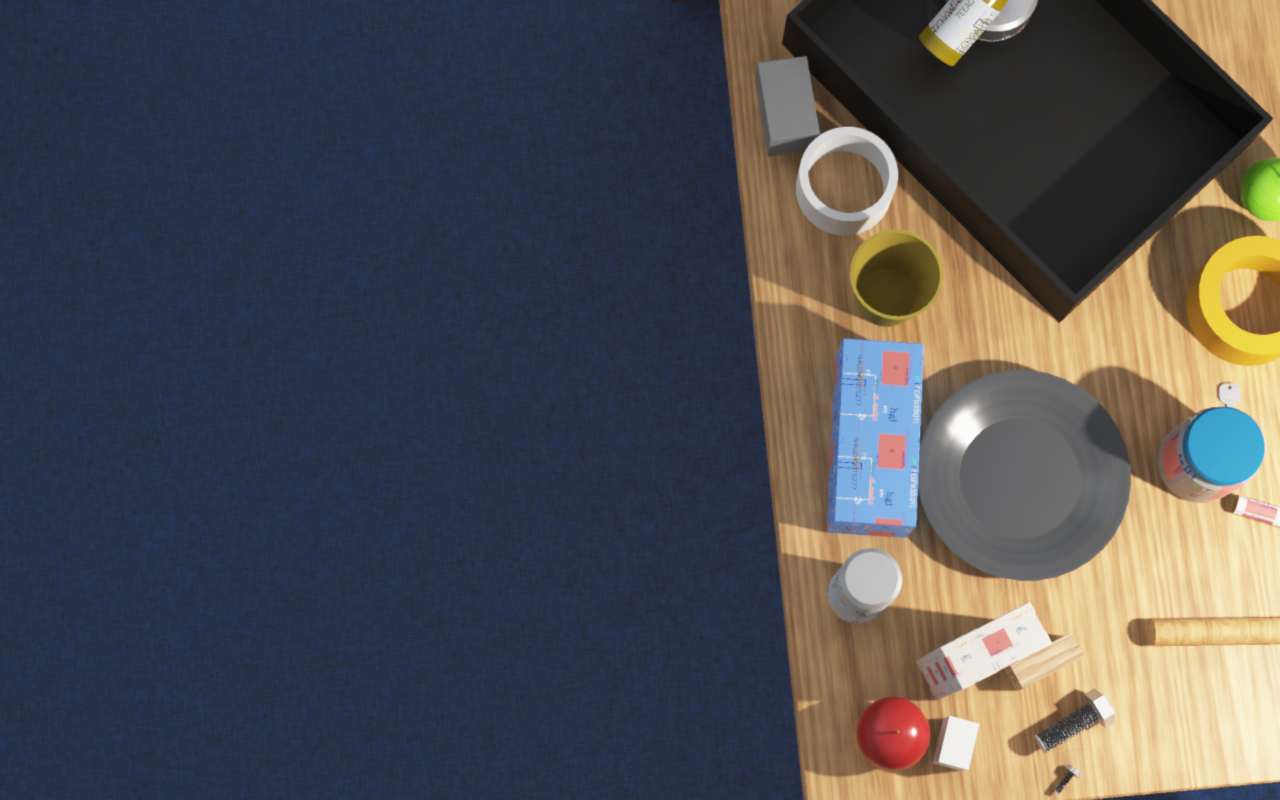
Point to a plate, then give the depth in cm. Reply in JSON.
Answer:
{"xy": [1024, 475], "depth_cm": 194.0}

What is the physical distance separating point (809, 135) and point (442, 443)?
0.930m

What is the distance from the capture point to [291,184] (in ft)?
9.196

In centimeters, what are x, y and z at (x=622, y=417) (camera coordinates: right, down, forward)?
(-2.3, 2.3, 274.0)

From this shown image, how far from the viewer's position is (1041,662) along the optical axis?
1.877m

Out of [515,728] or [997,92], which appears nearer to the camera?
[997,92]

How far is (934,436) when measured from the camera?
193.0 centimetres

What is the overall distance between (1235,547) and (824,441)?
391mm

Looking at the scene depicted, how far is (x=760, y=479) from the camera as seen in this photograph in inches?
107.21

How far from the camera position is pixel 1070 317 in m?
1.974

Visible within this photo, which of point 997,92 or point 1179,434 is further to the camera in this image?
point 997,92

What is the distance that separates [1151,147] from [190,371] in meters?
1.331

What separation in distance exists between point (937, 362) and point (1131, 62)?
35.5 centimetres

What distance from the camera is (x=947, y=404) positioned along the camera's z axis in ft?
6.340

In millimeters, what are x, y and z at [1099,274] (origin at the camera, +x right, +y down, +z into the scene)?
(419, -114, 1904)

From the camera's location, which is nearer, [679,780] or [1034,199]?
[1034,199]

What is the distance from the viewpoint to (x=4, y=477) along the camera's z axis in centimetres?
272.4

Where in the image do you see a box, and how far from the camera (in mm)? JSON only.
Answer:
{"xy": [983, 651], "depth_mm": 1752}

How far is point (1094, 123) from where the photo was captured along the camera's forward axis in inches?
79.08
